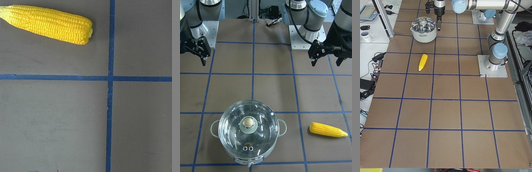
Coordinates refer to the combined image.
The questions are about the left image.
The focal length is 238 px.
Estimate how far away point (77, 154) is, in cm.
48.4
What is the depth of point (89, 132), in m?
0.479
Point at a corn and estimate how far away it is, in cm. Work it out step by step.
Position in the image: (46, 22)
Endpoints: (39, 35), (46, 8)
Apparent span = √((46 - 39)² + (35 - 8)²) = 28 px
True span ≈ 4.8 cm
Distance = focal length × true span / apparent span = 238 × 4.8 / 28 = 40.8 cm
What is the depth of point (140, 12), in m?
0.456
